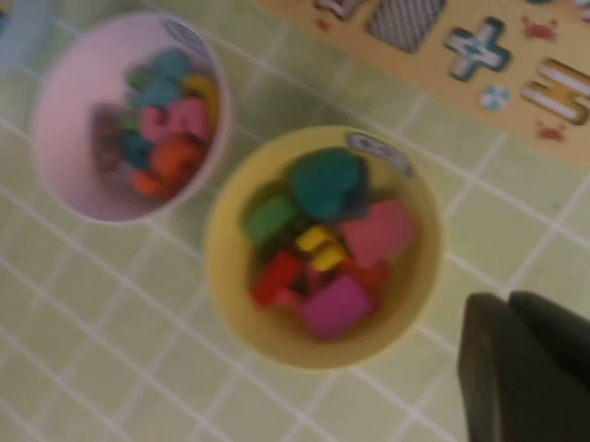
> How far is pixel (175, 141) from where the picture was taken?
0.340m
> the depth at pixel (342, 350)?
0.291m
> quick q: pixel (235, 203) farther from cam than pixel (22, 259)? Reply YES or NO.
NO
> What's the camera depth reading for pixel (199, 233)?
0.352m
